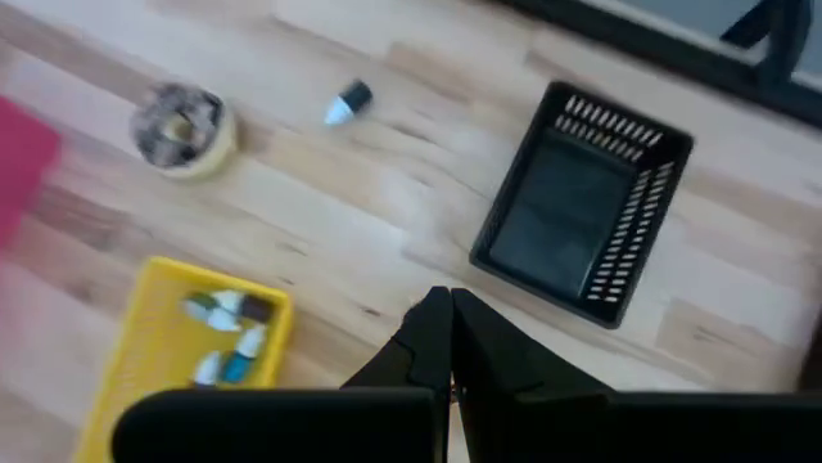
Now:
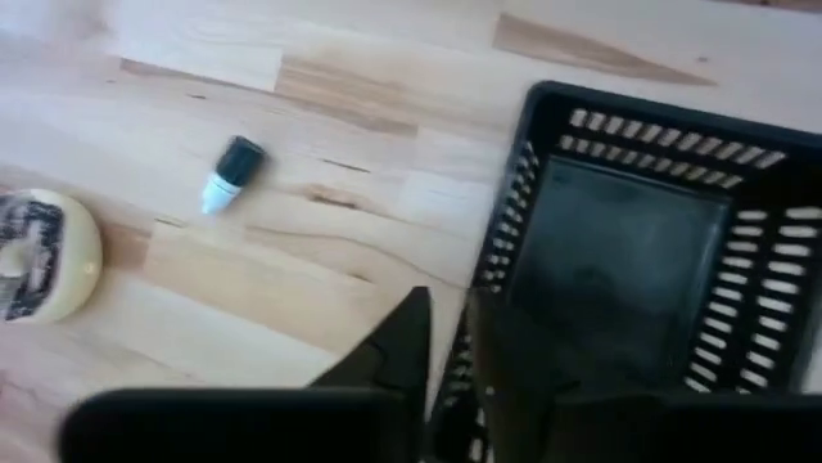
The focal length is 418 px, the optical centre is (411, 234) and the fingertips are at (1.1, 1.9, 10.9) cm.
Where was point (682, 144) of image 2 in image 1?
[617, 125]
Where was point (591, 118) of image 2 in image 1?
[577, 104]
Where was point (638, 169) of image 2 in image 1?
[593, 143]
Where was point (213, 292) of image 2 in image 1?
[316, 178]
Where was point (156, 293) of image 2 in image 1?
[270, 173]
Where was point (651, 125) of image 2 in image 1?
[605, 111]
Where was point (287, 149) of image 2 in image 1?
[386, 97]
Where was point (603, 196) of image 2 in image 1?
[570, 156]
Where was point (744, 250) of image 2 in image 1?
[638, 191]
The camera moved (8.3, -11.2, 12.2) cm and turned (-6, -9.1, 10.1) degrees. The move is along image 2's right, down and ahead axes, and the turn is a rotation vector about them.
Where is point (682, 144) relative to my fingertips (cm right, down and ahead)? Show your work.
In image 1: (617, 125)
Lens distortion: small
Corrected for the turn = (617, 125) rotated by (6, 9.1, -10.1) degrees = (687, 17)
Parallax in y = 17 - 144 = -127 px
Pixels from centre = 17 - 234 = -217 px
Depth = (focal length * move down - pixels from centre * move ahead) / parallax = (418 * (-11.2) - (-217) * 12.2) / (-127) = (-4681.6 - (-2647.4)) / (-127) = -2034.2 / (-127) = 16.0 cm
Right of the camera = (x - centre x) * depth / focal length = (682 - 411) * 16.0 / 418 = 10.4 cm
Down from the camera = (y - centre y) * depth / focal length = (144 - 234) * 16.0 / 418 = -3.4 cm
Offset = (right, down, depth) - fingertips = (10.4, -3.4, 16.0) - (1.1, 1.9, 10.9) = (9.3, -5.3, 5.1) cm
Is that point where the fingertips would close? no
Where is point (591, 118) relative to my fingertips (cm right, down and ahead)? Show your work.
In image 1: (577, 104)
Lens distortion: small
Corrected for the turn = (577, 104) rotated by (6, 9.1, -10.1) degrees = (636, 4)
Parallax in y = 4 - 118 = -114 px
Pixels from centre = 4 - 234 = -230 px
Depth = (focal length * move down - pixels from centre * move ahead) / parallax = (418 * (-11.2) - (-230) * 12.2) / (-114) = (-4681.6 - (-2806)) / (-114) = -1875.6 / (-114) = 16.5 cm
Right of the camera = (x - centre x) * depth / focal length = (591 - 411) * 16.5 / 418 = 7.1 cm
Down from the camera = (y - centre y) * depth / focal length = (118 - 234) * 16.5 / 418 = -4.6 cm
Offset = (right, down, depth) - fingertips = (7.1, -4.6, 16.5) - (1.1, 1.9, 10.9) = (6.0, -6.5, 5.6) cm
Is that point where the fingertips would close? no
